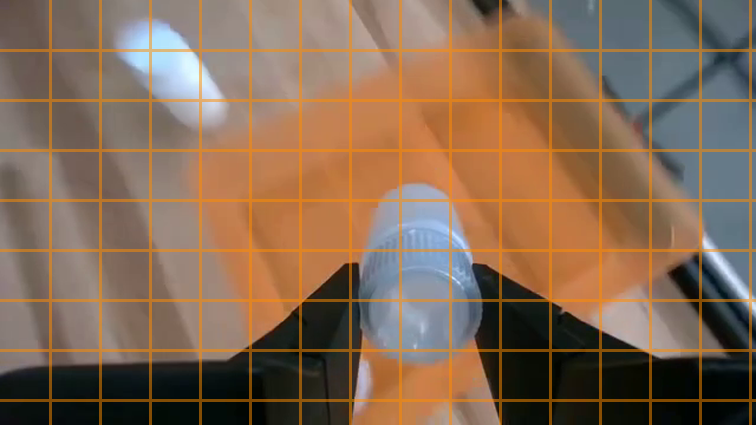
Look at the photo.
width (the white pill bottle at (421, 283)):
29 millimetres
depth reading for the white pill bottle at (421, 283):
95 millimetres
